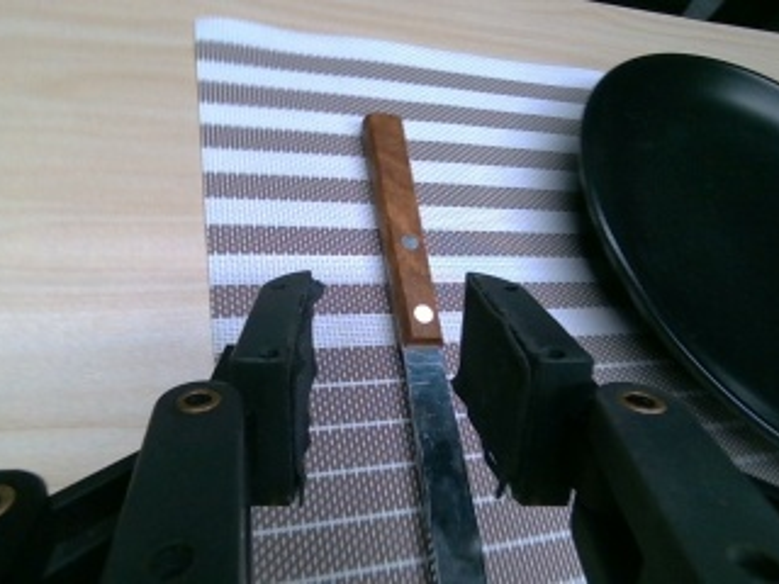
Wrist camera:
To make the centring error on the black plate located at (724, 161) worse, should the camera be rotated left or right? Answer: left
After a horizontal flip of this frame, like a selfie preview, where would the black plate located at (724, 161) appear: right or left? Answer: left
